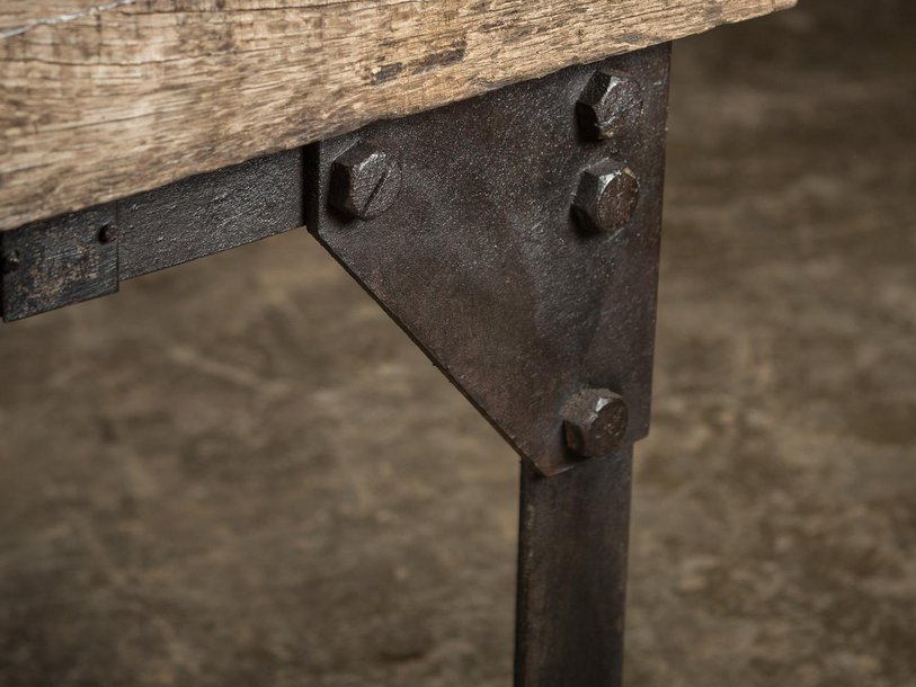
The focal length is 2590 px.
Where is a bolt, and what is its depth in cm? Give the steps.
Position in the image: (363, 181)
Endpoints: (340, 213), (385, 152)
Apparent span = √((385 − 340)² + (213 − 152)²) = 76 px
Actual span ≈ 2.0 cm
Distance = focal length × actual span / apparent span = 2590 × 2.0 / 76 = 68.2 cm
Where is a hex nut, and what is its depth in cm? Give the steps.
Position in the image: (605, 197)
Endpoints: (589, 232), (621, 162)
Apparent span = √((621 − 589)² + (232 − 162)²) = 77 px
Actual span ≈ 2.2 cm
Distance = focal length × actual span / apparent span = 2590 × 2.2 / 77 = 74.0 cm
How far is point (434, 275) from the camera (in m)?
0.721
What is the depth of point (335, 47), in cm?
65.2
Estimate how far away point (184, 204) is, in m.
0.668
